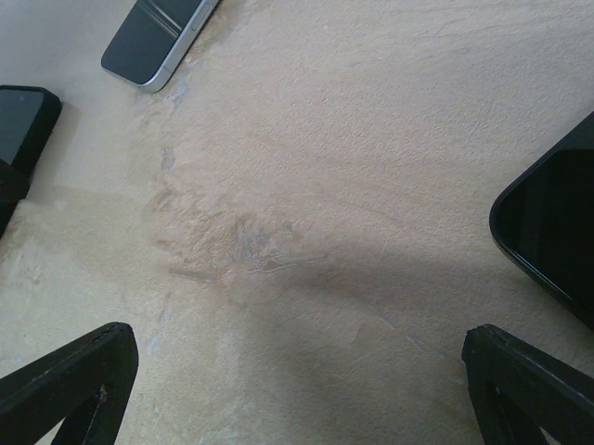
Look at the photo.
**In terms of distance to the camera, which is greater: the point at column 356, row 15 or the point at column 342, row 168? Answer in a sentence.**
That's the point at column 356, row 15.

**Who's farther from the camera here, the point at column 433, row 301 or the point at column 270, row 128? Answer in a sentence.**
The point at column 270, row 128 is more distant.

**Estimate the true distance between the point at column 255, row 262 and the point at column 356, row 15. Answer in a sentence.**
That's roughly 11.4cm.

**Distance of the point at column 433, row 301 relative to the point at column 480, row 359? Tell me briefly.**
Looks like 2.2cm.

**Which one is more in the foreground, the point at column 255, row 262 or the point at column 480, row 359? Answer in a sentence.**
Pretty sure it's the point at column 480, row 359.

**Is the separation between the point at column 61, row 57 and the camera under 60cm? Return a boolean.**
true

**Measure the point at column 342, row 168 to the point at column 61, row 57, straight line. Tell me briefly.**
Straight line: 27.3cm.

